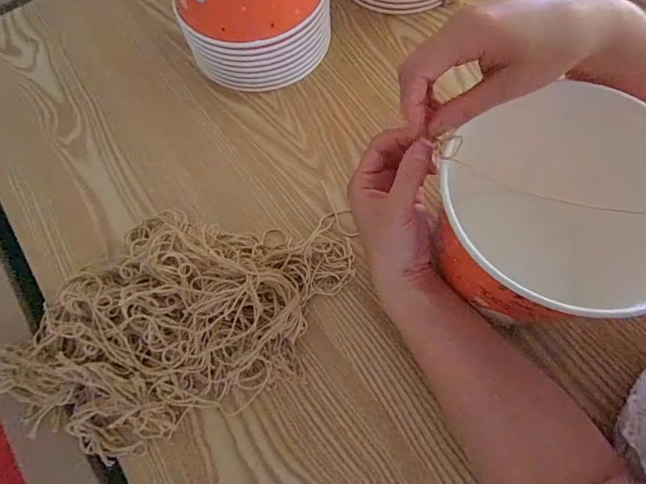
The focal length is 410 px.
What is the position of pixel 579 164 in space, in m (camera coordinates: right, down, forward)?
(0.229, -0.069, 0.362)

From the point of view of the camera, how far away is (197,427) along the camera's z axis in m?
0.329

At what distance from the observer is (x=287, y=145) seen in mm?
437

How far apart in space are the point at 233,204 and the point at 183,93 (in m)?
0.162

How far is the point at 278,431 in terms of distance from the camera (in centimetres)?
32.9

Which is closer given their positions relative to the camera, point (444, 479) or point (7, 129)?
point (444, 479)

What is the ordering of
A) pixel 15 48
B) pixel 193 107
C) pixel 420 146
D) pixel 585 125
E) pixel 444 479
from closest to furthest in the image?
1. pixel 420 146
2. pixel 444 479
3. pixel 585 125
4. pixel 193 107
5. pixel 15 48

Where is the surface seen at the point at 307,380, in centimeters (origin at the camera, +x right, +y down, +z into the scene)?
(-1.3, 11.6, 34.1)

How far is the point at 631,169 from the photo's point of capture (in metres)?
0.345

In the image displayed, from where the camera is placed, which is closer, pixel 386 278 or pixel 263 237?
pixel 386 278

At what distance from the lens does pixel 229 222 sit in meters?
0.398

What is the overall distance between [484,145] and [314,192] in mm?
169

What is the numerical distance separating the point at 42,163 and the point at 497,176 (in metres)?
0.471

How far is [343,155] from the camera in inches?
16.73

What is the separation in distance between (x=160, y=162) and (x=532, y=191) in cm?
37.4

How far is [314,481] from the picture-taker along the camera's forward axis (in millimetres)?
313

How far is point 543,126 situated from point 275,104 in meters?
0.271

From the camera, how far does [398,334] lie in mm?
355

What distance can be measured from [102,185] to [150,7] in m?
0.261

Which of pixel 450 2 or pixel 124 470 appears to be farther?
pixel 450 2

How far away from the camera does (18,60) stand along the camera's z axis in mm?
504

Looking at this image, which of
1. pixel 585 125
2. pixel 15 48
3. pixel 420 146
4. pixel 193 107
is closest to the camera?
pixel 420 146

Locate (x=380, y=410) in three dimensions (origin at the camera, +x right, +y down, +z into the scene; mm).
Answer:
(47, 138, 332)
